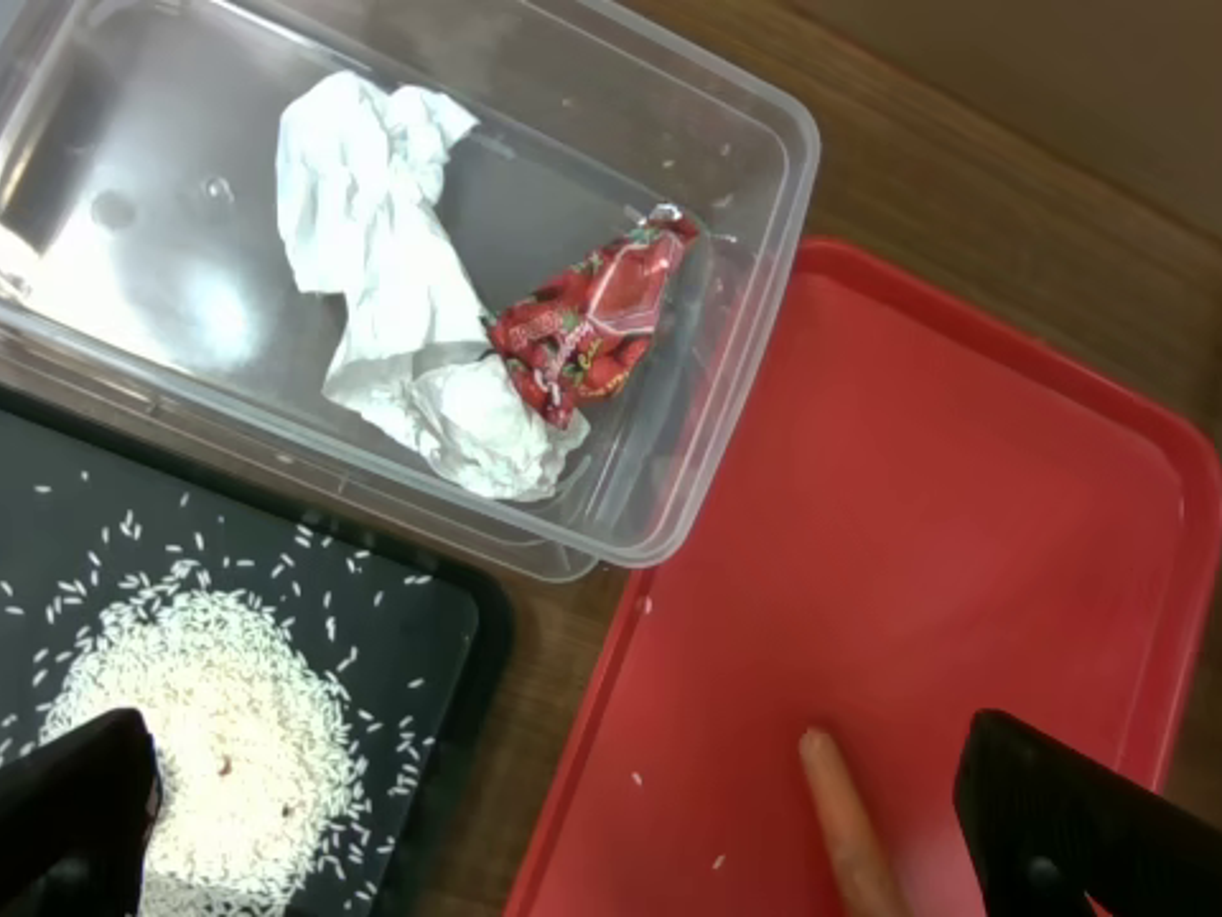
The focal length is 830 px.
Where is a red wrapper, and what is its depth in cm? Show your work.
Position in the image: (571, 340)
Edges: (577, 265), (641, 357)
Size in the image = √((641 - 577)² + (357 - 265)²) = 112 px
Real size ≈ 5.0 cm
Distance = focal length · real size / size in the image = 830 · 5.0 / 112 = 37.1 cm
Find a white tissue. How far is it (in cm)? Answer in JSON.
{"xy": [367, 141], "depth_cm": 33.4}
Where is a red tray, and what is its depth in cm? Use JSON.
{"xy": [945, 561], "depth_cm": 41.5}
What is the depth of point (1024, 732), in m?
0.08
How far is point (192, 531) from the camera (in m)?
0.34
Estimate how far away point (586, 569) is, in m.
0.37
